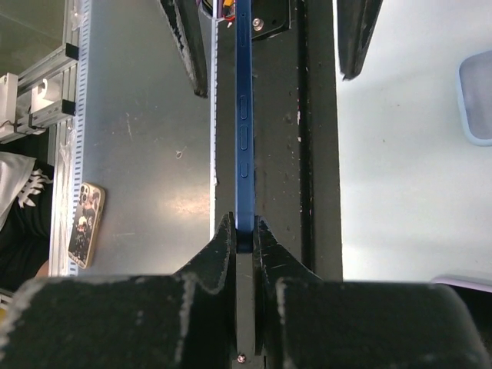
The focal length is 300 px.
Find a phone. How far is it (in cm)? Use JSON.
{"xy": [91, 196], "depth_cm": 53.9}
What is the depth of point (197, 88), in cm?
12.1
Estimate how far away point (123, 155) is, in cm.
51.4
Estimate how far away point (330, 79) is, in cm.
32.3
